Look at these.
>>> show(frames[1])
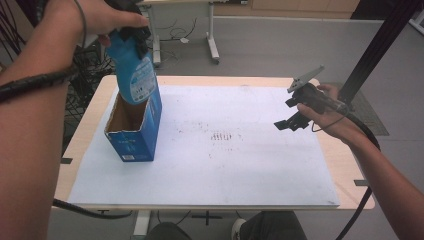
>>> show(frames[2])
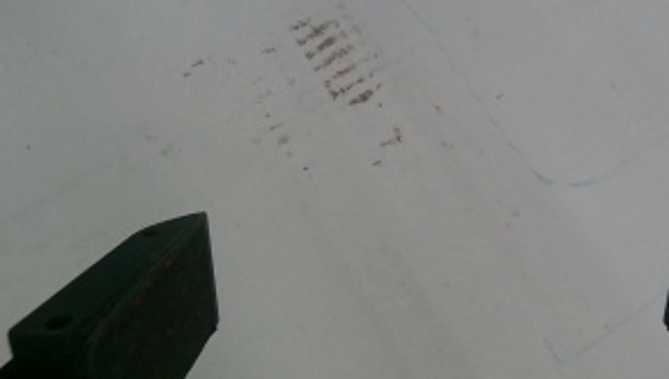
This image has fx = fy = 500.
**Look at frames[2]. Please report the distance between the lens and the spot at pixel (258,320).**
26.9 cm.

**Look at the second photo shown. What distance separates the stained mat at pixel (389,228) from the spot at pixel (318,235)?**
4.0 cm.

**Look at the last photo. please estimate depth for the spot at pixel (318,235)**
28.2 cm.

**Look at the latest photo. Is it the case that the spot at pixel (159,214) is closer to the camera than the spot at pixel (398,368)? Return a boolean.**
False

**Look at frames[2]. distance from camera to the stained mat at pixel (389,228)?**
28.0 cm.

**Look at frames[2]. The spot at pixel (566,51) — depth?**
31.1 cm.

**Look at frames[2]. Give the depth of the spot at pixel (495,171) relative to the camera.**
28.7 cm.

